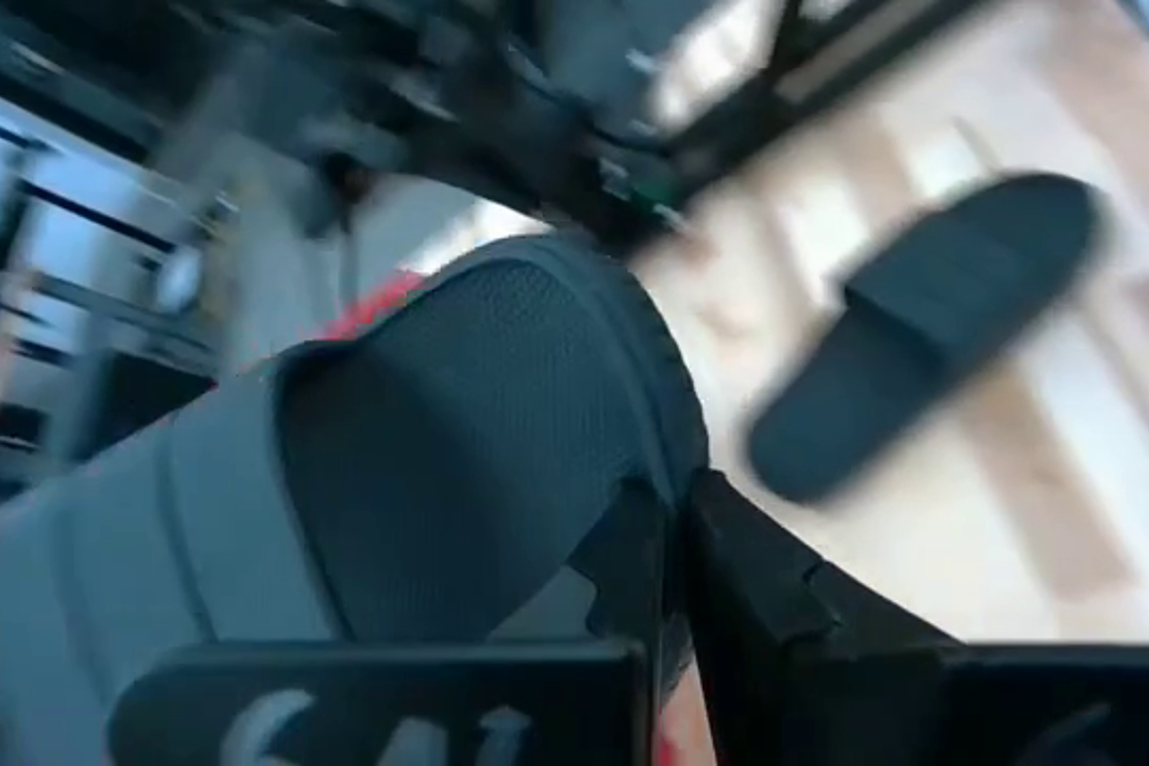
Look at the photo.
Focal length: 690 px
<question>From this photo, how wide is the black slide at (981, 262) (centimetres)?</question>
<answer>8.1 centimetres.</answer>
